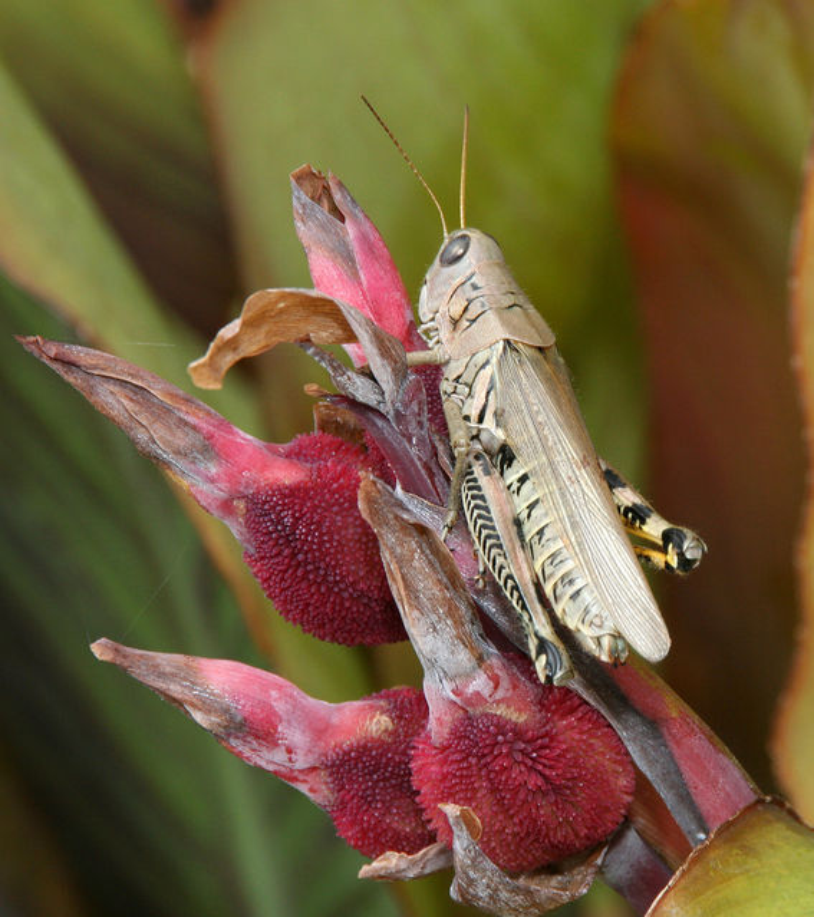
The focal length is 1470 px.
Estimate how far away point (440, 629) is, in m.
0.110
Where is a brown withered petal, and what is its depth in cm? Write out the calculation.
Location: (135, 402)
Edges: (19, 337), (217, 458)
Size in pixels = √((217 - 19)² + (458 - 337)²) = 232 px
Real size ≈ 1.8 cm
Distance from the camera = focal length · real size / size in pixels = 1470 · 1.8 / 232 = 11.4 cm
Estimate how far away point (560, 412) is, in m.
0.132
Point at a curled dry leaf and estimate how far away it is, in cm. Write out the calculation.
Location: (272, 330)
Edges: (190, 363), (338, 304)
Size in pixels = √((338 - 190)² + (363 - 304)²) = 159 px
Real size ≈ 1.2 cm
Distance from the camera = focal length · real size / size in pixels = 1470 · 1.2 / 159 = 11.1 cm
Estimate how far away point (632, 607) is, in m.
0.119
